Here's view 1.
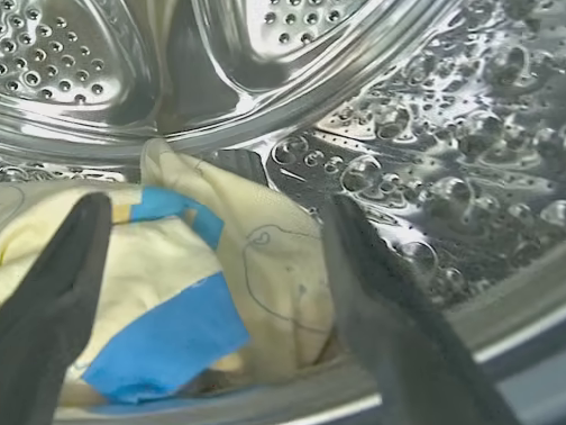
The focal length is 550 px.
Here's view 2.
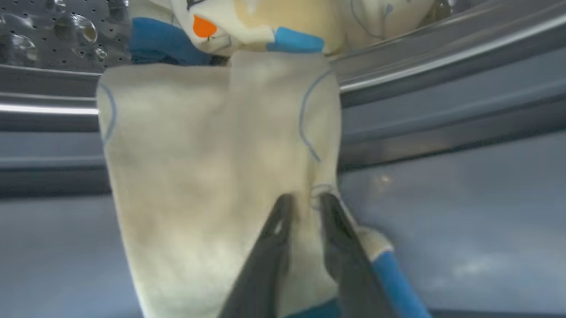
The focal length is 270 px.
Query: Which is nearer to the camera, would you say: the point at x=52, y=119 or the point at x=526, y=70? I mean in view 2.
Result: the point at x=526, y=70
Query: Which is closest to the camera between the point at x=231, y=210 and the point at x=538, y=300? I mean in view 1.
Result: the point at x=538, y=300
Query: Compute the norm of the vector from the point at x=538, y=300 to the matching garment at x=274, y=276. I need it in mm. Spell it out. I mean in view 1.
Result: one hundred fifty-one millimetres
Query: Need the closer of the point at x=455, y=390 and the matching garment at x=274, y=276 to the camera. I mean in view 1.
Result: the point at x=455, y=390
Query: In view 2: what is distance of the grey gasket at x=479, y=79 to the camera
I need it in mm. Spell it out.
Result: ninety-four millimetres
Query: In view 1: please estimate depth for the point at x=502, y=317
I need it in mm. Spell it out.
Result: one hundred sixty-four millimetres
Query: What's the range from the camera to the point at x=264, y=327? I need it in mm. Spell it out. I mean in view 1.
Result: two hundred sixty-six millimetres
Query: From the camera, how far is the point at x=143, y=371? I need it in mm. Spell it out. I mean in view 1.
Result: two hundred twenty-two millimetres
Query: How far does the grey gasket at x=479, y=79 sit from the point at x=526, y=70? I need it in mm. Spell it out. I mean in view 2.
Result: fifteen millimetres
